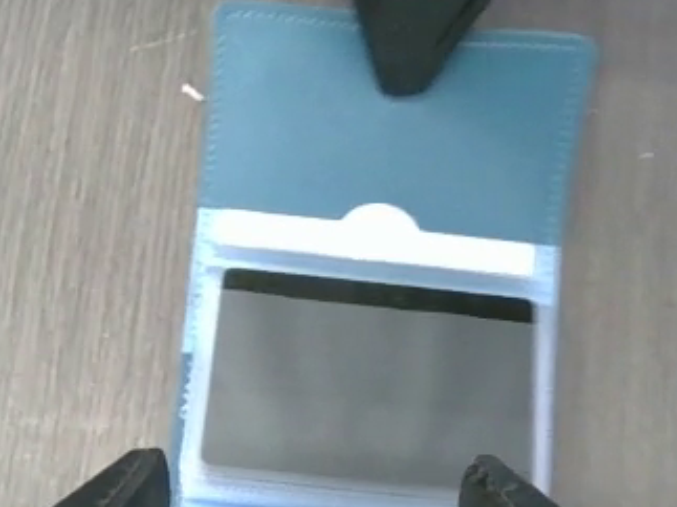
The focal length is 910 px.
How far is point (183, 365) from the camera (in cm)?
25.1
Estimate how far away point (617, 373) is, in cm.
26.0
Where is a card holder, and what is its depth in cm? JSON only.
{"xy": [369, 332], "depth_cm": 24.1}
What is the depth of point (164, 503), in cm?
15.2
